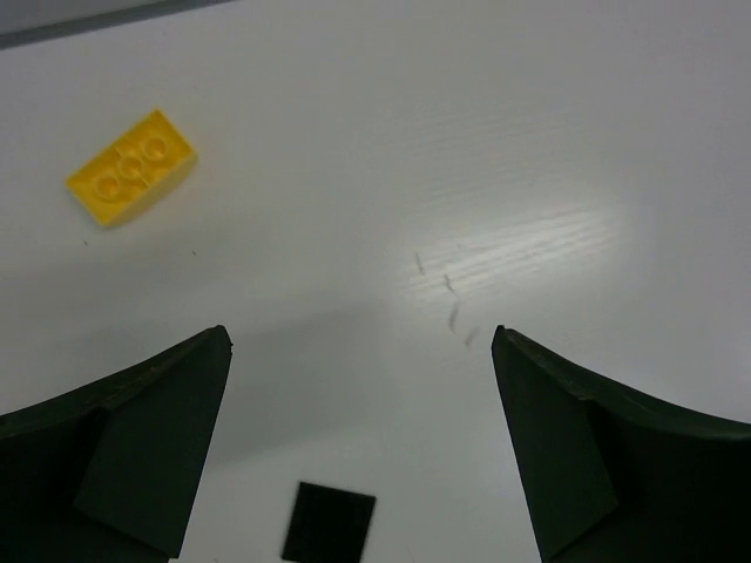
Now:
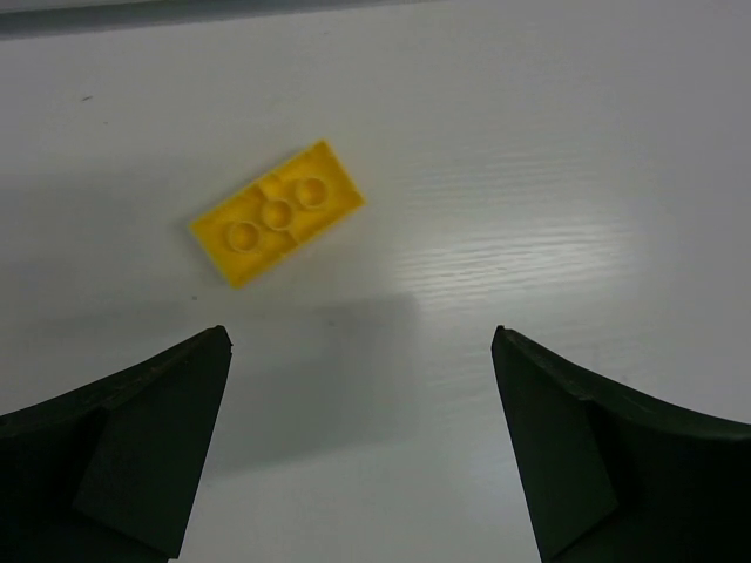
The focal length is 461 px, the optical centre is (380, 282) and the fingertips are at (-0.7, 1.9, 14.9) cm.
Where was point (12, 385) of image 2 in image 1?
out of view
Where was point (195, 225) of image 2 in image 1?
[69, 182]
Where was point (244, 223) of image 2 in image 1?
[107, 177]
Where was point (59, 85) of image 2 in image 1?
out of view
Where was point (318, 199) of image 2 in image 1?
[159, 154]
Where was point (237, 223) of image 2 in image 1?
[102, 177]
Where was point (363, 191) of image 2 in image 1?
[192, 144]
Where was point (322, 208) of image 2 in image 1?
[162, 159]
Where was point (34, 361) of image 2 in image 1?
out of view
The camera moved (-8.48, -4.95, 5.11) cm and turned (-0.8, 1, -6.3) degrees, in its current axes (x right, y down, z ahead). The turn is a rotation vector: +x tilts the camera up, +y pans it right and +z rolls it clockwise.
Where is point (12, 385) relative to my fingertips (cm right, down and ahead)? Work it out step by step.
Match in image 1: out of view, so can't triangulate
Depth ≈ 19.0 cm
Right of the camera = (x - centre x) × depth / focal length = (12 - 380) × 19.0 / 461 = -15.2 cm
Down from the camera = (y - centre y) × depth / focal length = (385 - 282) × 19.0 / 461 = 4.2 cm
Offset = (right, down, depth) - fingertips = (-15.2, 4.2, 19.0) - (-0.7, 1.9, 14.9) = (-14.5, 2.3, 4.1) cm
Between the fingers? no
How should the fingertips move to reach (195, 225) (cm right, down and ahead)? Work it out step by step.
Match in image 1: (69, 182)
Lens distortion: small
With the camera's turn undone = (69, 182) rotated by (0.8, -1, 6.3) degrees = (69, 139)
Shift in x = 69 - 195 = -126 px
Pixels from centre = 69 - 380 = -311 px
Depth = (focal length × move right - pixels from centre × move ahead) / shift = (461 × (-8.48) - (-311) × 5.11) / (-126) = (-3909.28 - (-1589.21)) / (-126) = -2320.07 / (-126) = 18.4 cm
Right of the camera = (x - centre x) × depth / focal length = (195 - 380) × 18.4 / 461 = -7.4 cm
Down from the camera = (y - centre y) × depth / focal length = (225 - 282) × 18.4 / 461 = -2.3 cm
Offset = (right, down, depth) - fingertips = (-7.4, -2.3, 18.4) - (-0.7, 1.9, 14.9) = (-6.7, -4.2, 3.5) cm
Between the fingers? no
